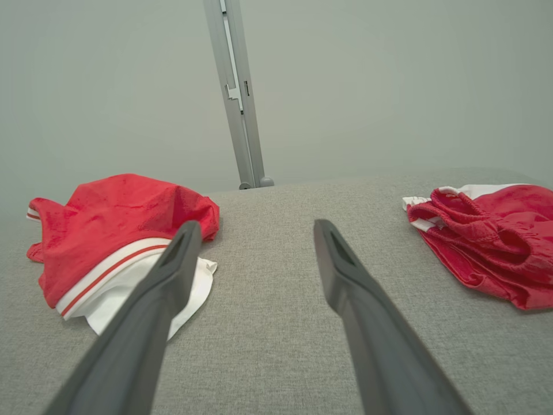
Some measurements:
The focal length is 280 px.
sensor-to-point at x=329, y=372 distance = 19.9 centimetres
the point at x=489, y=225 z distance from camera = 24.2 centimetres
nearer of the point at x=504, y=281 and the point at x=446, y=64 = the point at x=504, y=281
